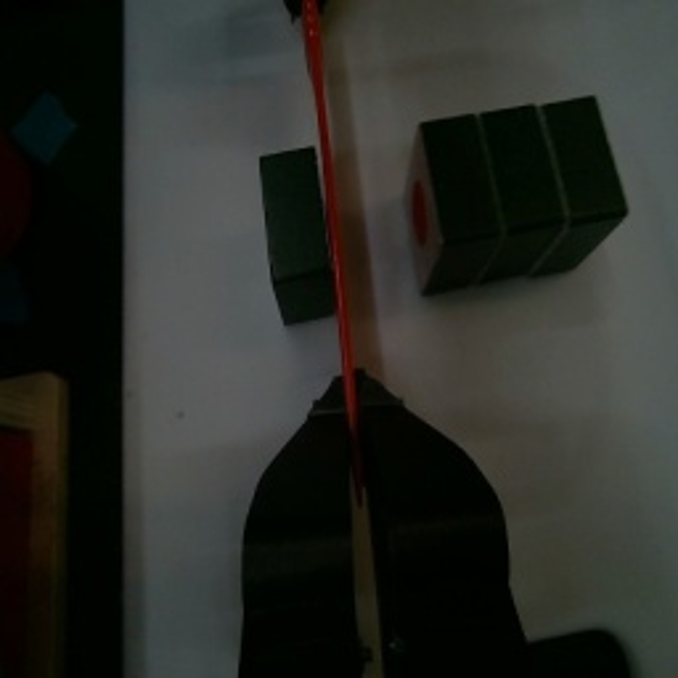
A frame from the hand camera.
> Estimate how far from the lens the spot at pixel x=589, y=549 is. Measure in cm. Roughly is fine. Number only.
13
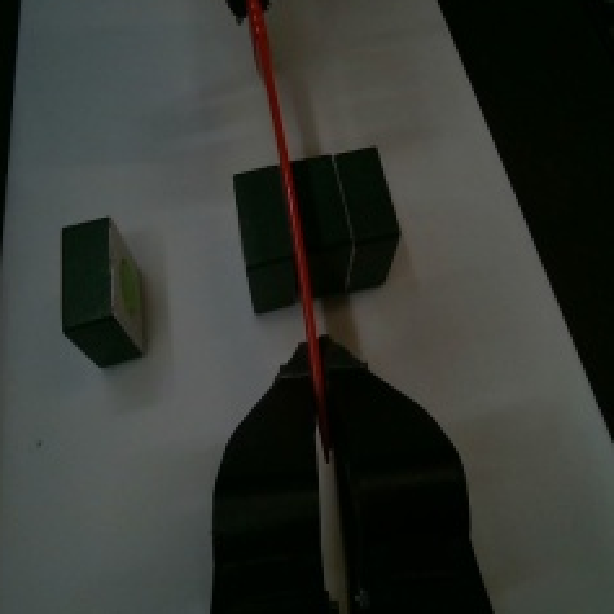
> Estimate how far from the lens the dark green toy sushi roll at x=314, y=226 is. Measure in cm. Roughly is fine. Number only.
14
